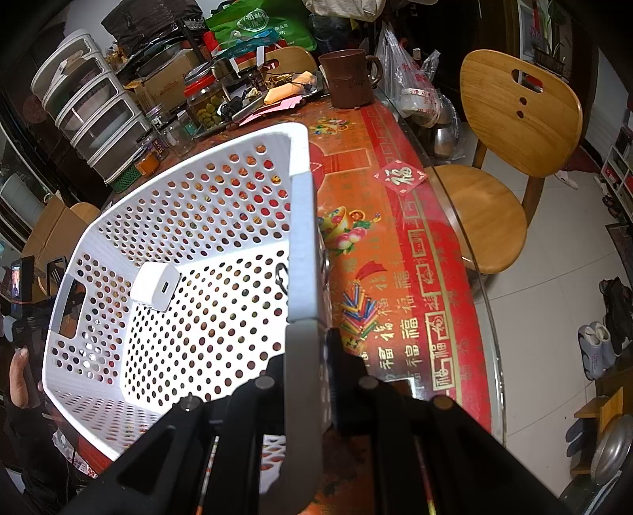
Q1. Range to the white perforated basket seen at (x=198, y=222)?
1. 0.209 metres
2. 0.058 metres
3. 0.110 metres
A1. 1

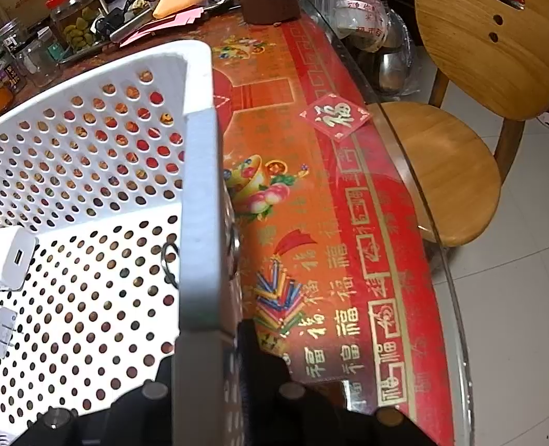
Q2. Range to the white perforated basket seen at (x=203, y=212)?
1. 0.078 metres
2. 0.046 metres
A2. 1

